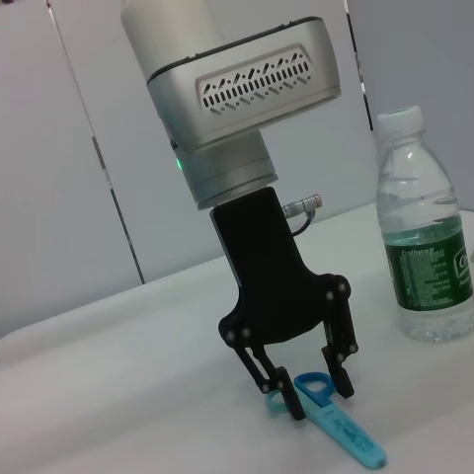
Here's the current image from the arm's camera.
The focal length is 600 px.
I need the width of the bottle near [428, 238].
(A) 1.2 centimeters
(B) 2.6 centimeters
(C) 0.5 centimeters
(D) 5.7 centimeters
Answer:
D
